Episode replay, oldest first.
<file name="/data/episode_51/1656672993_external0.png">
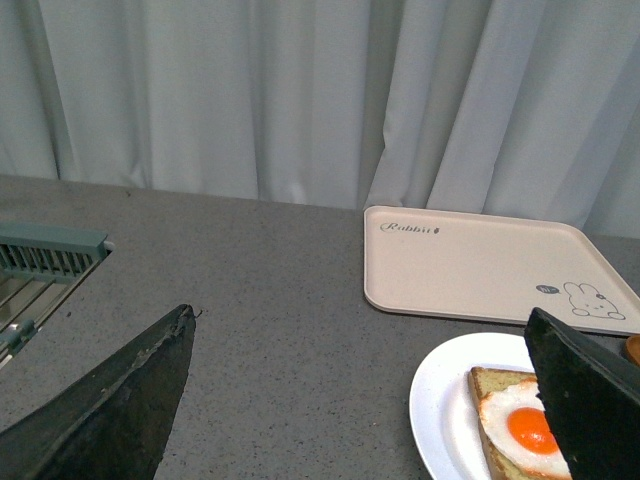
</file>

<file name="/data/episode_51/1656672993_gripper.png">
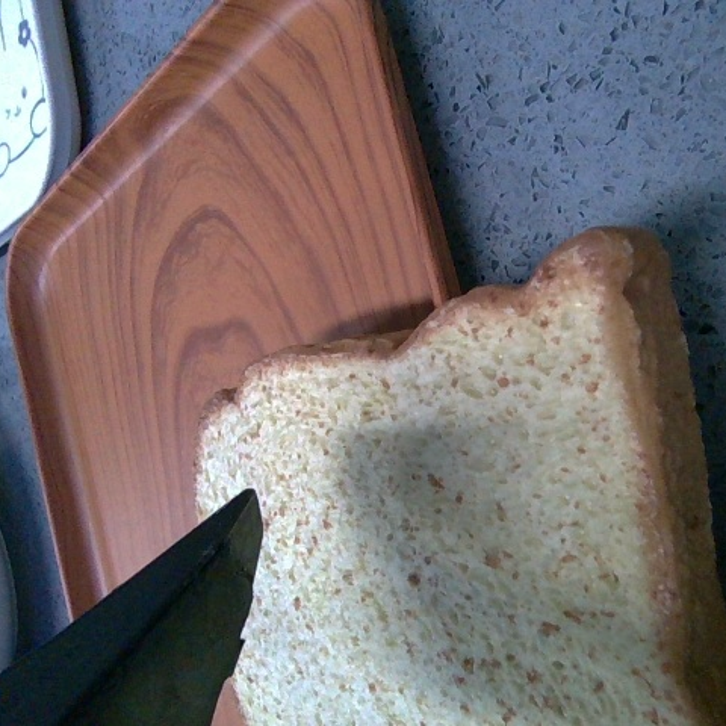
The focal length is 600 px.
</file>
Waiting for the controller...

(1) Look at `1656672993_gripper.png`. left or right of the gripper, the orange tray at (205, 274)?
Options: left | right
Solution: left
